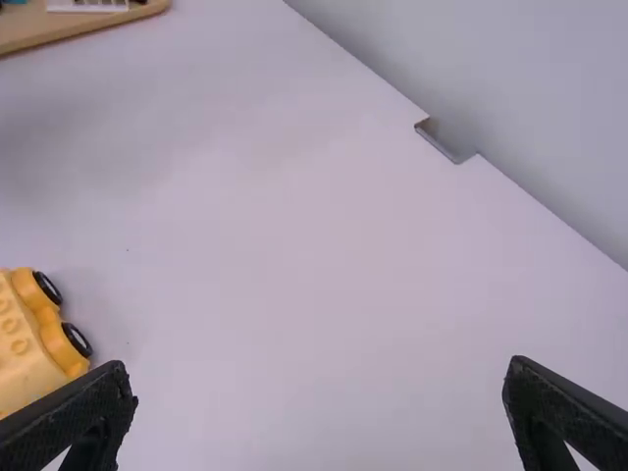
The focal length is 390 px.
### Are the gripper fingertips closer than 20 in to the yellow car?
Yes.

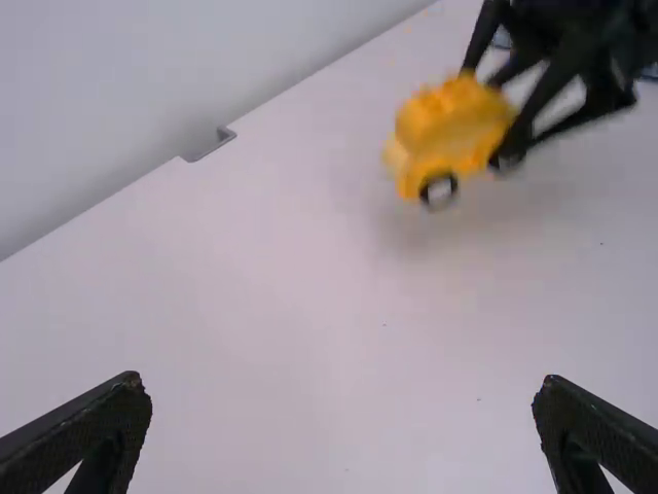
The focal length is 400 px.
### Are the gripper fingertips closer than 18 in to the yellow car?
Yes.

